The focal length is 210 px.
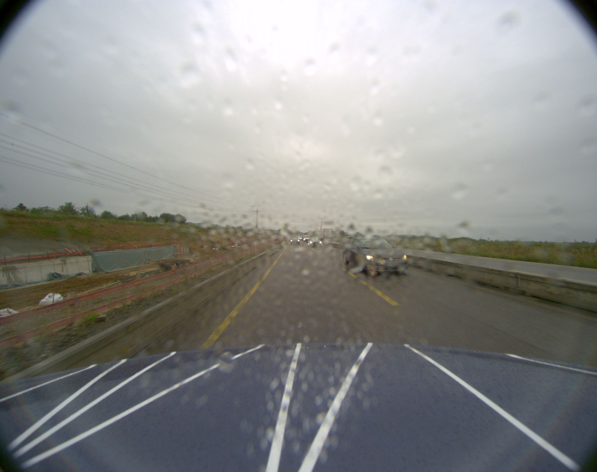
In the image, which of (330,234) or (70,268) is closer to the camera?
(70,268)

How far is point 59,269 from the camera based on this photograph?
25.4 metres

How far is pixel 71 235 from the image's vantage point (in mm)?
31708

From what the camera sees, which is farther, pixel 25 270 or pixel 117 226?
pixel 117 226

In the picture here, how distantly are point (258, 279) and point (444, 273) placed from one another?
280 inches

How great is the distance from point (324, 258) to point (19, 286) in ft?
103

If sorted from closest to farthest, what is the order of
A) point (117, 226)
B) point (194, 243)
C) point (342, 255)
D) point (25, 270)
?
point (342, 255) → point (25, 270) → point (117, 226) → point (194, 243)

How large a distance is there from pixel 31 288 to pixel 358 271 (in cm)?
2907

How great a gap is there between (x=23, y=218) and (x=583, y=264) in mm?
55750

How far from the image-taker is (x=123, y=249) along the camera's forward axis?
1397 inches

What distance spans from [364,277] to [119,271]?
3831 cm

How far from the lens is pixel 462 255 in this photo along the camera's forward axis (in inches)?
677

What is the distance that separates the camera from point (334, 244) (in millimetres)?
29705

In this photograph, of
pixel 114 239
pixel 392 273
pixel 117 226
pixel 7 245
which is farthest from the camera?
pixel 117 226

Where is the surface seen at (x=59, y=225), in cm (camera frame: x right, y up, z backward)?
(-3671, 197, -3201)

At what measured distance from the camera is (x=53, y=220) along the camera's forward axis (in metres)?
32.1

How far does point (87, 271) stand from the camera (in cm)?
2861

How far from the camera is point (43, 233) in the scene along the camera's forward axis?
1129 inches

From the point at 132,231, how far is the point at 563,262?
59999 mm

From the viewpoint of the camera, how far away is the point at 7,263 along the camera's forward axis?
22369 millimetres

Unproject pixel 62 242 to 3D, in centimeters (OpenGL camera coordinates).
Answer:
(-3345, -51, -2952)

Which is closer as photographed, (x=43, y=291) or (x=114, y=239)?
(x=43, y=291)

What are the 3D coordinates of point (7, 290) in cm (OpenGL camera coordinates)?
(-2794, -501, -2004)
